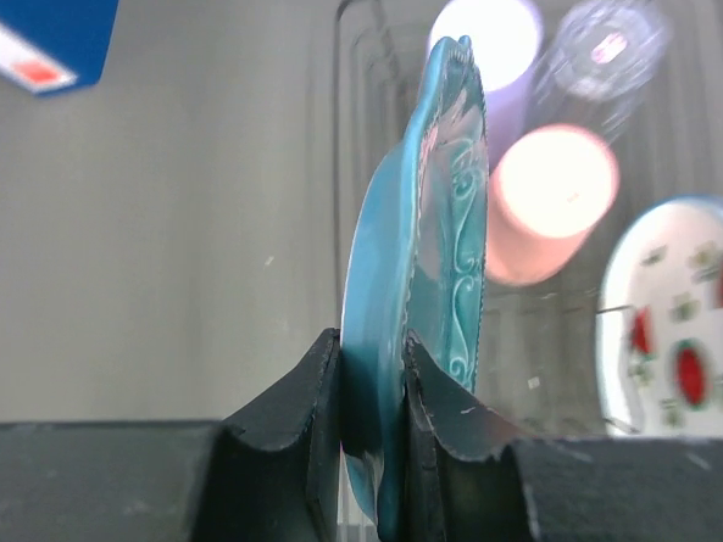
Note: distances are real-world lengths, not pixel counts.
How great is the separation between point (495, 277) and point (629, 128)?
0.172m

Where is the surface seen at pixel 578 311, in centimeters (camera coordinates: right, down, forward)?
(17.9, 3.3, 38.8)

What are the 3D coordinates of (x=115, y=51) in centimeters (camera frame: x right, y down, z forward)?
(-25.2, -22.4, 49.0)

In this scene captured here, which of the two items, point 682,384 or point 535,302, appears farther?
point 535,302

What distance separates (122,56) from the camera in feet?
1.600

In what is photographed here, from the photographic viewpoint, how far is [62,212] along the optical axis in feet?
1.565

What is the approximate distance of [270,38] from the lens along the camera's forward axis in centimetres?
46.3

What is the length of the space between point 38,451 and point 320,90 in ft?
1.486

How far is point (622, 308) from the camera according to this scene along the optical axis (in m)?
0.346

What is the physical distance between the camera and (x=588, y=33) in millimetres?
302

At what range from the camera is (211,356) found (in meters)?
0.433

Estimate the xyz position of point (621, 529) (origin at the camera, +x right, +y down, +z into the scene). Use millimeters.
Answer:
(16, 16, 29)

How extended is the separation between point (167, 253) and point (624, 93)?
0.395 meters

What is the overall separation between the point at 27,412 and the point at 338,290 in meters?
0.327

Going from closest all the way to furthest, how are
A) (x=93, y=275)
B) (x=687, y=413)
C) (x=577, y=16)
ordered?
1. (x=687, y=413)
2. (x=577, y=16)
3. (x=93, y=275)

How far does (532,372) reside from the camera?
389 mm

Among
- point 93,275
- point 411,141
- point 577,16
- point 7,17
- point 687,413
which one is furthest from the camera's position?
point 93,275

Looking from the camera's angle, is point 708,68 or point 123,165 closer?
point 708,68

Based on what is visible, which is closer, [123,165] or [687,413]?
[687,413]

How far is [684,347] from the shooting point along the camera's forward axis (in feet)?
0.908

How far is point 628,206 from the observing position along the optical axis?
15.42 inches

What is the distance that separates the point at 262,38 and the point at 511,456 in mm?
503

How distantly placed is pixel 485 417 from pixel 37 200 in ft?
1.783
